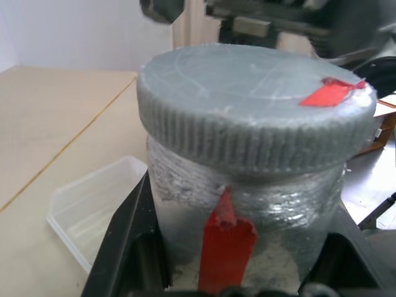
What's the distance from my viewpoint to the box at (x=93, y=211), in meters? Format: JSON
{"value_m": 0.246}
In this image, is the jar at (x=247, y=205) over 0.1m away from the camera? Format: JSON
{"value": false}
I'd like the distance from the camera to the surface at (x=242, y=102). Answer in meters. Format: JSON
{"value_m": 0.052}
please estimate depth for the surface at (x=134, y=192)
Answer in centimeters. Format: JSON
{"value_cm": 7.3}
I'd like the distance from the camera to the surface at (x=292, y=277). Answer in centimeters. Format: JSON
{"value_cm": 6.1}
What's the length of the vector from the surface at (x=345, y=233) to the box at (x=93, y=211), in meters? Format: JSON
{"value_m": 0.238}
